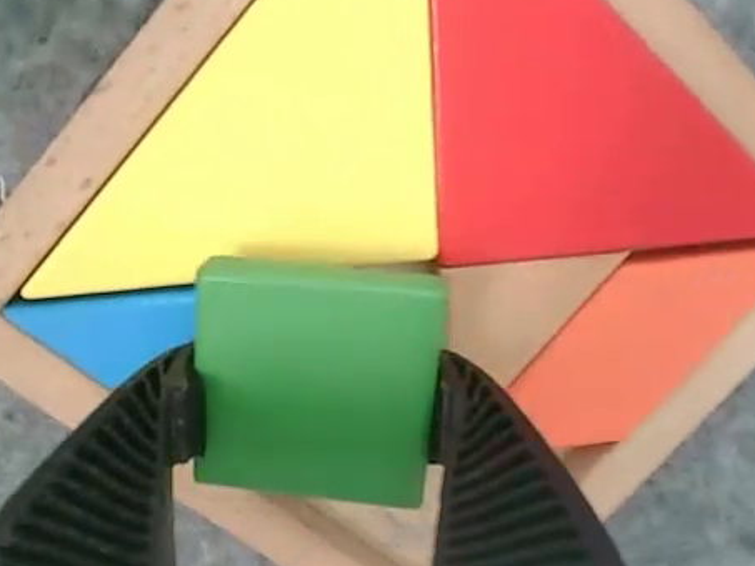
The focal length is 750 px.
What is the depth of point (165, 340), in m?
0.129
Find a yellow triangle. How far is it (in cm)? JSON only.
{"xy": [279, 122], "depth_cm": 12.2}
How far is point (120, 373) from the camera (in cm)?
12.9
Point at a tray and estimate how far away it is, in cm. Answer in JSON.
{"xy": [137, 105], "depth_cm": 11.9}
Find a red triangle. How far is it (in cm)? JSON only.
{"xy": [560, 105], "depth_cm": 12.5}
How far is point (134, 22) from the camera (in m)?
0.122
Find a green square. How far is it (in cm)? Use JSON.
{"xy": [319, 357], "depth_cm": 11.3}
